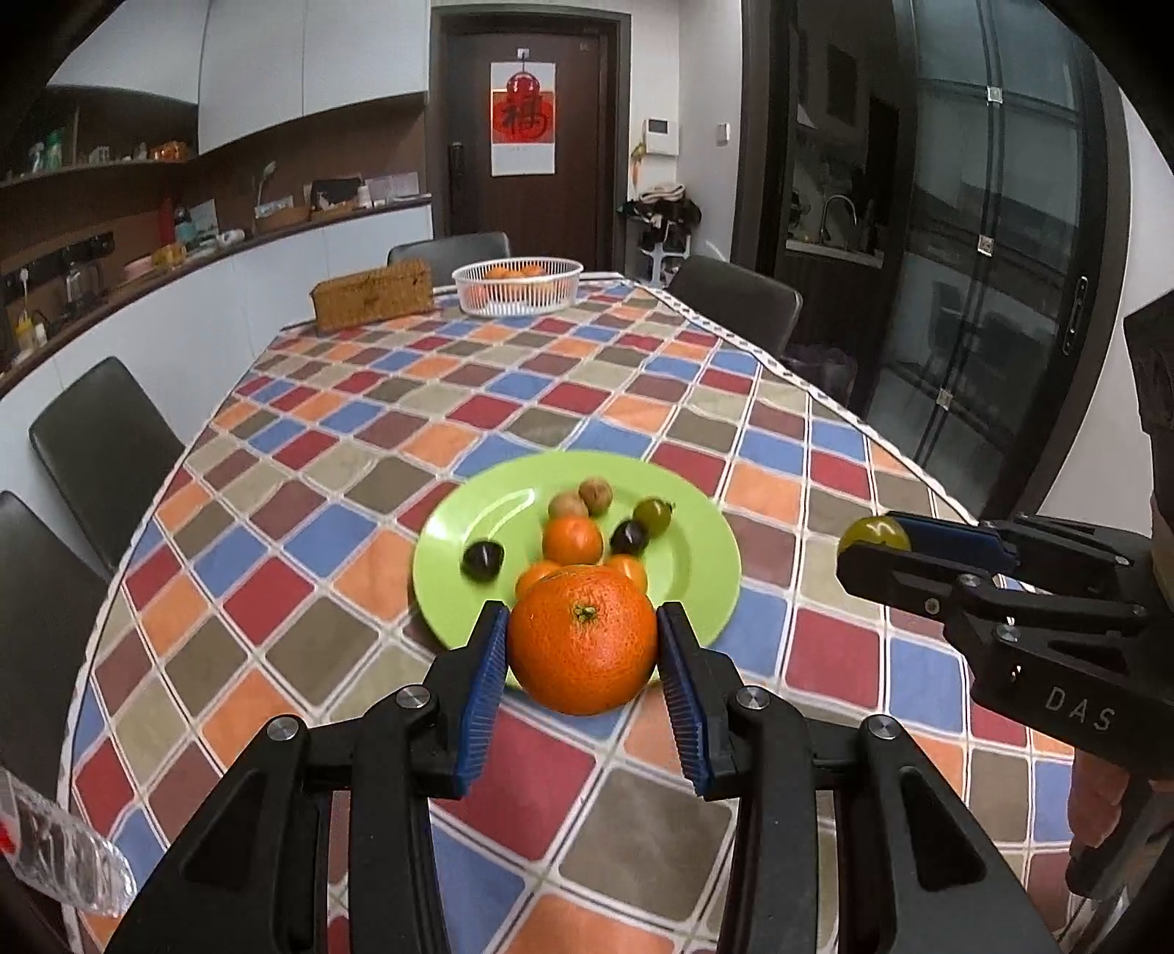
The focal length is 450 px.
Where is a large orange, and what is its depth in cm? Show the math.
Location: (580, 643)
Opposite edges: (507, 640), (657, 640)
Apparent size = 657 − 507 = 150 px
Real size ≈ 3.6 cm
Depth = focal length × real size ÷ apparent size = 450 × 3.6 ÷ 150 = 10.8 cm
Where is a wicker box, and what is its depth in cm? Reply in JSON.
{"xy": [397, 289], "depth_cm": 77.7}
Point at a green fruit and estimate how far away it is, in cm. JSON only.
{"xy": [650, 511], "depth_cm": 31.6}
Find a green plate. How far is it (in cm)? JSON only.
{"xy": [690, 564], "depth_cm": 29.7}
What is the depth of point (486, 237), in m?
1.139
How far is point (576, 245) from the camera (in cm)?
219.3
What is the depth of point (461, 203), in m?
1.863
